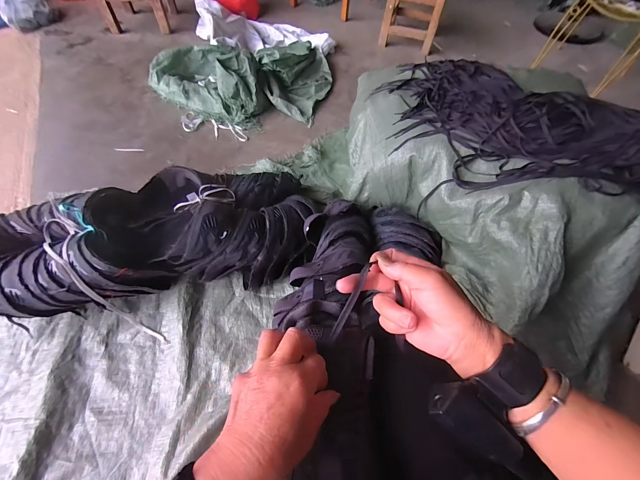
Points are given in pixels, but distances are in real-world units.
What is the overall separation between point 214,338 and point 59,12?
7.616 ft

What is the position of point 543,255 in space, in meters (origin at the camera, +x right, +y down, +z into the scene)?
(0.458, 0.032, 0.600)

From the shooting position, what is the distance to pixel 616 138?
0.627m

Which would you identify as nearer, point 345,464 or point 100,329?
point 345,464

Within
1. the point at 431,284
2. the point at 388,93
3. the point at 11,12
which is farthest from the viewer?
the point at 11,12

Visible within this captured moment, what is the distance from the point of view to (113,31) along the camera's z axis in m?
1.643

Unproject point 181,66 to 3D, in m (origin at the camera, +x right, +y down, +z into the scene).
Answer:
(-0.640, -0.802, 1.351)

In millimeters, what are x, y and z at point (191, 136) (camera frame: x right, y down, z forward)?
(-522, -419, 1186)

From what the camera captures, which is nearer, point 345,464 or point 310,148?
point 345,464

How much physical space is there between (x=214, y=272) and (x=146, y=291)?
185mm

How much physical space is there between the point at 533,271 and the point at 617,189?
23.8 centimetres

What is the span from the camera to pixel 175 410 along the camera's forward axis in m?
0.669

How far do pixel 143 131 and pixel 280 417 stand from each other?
130.8 cm

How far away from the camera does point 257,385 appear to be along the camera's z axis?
0.251m

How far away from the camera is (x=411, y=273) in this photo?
0.912 ft

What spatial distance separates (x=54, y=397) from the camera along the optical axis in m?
0.664

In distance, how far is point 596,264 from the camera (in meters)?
0.679

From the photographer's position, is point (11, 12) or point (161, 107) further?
point (11, 12)

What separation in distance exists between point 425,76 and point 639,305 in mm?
926

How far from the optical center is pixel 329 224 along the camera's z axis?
2.629ft

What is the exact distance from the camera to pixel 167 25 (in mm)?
1628

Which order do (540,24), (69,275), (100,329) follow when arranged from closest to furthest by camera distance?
(69,275) → (100,329) → (540,24)

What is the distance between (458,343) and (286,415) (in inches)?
6.14
